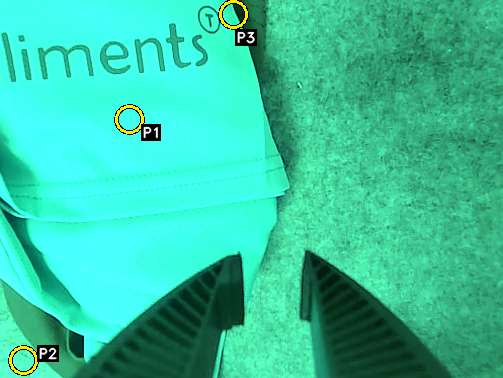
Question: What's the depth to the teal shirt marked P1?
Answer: It's about 19.2 centimeters away.

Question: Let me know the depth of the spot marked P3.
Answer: About 20.7 centimeters.

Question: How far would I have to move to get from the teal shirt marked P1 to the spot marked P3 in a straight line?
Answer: Best guess: 6.7 centimeters.

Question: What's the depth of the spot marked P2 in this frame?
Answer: That's 27.9 centimeters.

